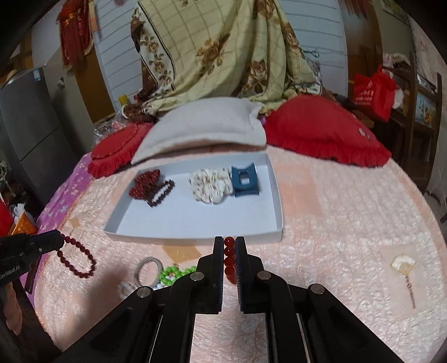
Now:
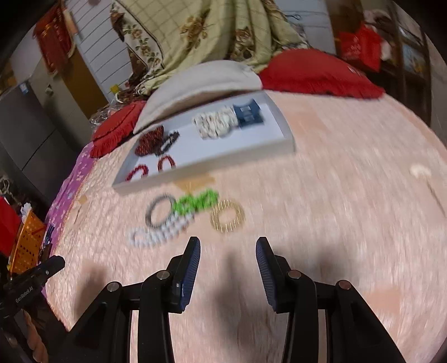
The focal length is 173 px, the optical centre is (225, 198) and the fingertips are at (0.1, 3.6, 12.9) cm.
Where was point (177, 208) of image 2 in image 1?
[163, 278]
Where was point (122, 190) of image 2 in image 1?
[113, 236]
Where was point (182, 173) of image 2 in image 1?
[171, 242]
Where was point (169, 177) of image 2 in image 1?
[158, 240]
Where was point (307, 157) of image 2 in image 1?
[292, 246]
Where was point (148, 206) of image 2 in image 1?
[137, 264]
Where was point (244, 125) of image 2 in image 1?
[238, 194]
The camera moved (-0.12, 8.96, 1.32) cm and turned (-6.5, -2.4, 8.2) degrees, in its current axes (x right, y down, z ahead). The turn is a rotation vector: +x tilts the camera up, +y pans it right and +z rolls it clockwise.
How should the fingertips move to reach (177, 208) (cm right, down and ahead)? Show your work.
Same point in image 1: (163, 278)
Lens distortion: too large to triangulate
Estimated depth ~ 22.8 cm
Right of the camera ~ -6.5 cm
Down from the camera ~ 1.3 cm
From the fingertips = (right, down, depth) - fingertips = (-6.5, 1.3, 22.8) - (0.1, 3.6, 12.9) = (-6.6, -2.3, 9.9) cm
Between the fingers? no
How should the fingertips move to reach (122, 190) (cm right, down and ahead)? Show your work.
Same point in image 1: (113, 236)
Lens distortion: too large to triangulate
Estimated depth ~ 29.2 cm
Right of the camera ~ -19.9 cm
Down from the camera ~ -1.5 cm
From the fingertips = (right, down, depth) - fingertips = (-19.9, -1.5, 29.2) - (0.1, 3.6, 12.9) = (-20.0, -5.1, 16.3) cm
Between the fingers? no
